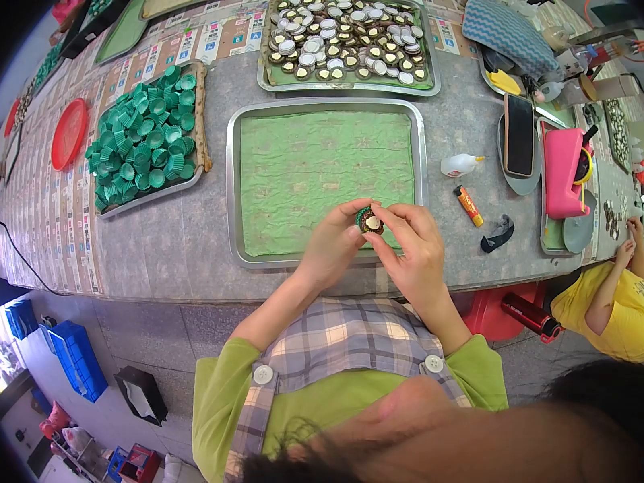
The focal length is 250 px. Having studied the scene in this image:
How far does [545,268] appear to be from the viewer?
37.4 cm

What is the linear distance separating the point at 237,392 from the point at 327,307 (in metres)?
0.161

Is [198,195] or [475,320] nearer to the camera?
[198,195]

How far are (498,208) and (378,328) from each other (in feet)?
1.066

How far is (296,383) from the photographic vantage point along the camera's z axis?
231mm

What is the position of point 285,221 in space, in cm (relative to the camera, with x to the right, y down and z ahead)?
(-5.8, -3.1, 38.6)

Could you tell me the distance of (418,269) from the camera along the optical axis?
0.765ft

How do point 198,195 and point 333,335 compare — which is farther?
point 198,195

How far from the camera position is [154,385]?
1290 mm

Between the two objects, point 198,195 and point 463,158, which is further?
point 198,195

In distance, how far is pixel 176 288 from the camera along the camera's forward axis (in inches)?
16.08

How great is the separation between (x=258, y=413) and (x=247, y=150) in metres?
0.366

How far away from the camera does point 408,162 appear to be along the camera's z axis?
0.368m

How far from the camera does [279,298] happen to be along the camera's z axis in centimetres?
34.0

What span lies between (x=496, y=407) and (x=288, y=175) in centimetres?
43.3

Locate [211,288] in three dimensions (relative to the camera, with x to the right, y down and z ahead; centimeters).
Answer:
(-19.8, 8.1, 40.6)

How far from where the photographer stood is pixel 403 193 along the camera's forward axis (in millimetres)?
376

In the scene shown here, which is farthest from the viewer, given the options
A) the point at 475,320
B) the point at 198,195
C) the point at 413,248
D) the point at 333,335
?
the point at 475,320

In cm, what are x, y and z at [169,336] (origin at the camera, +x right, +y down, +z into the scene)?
(-94.0, 55.6, 122.3)

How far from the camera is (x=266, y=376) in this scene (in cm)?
23.7

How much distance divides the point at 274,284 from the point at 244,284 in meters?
0.053

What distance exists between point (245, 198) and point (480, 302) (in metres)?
0.792

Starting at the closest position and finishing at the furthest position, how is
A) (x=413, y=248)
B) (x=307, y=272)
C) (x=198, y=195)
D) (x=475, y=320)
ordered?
(x=413, y=248), (x=307, y=272), (x=198, y=195), (x=475, y=320)
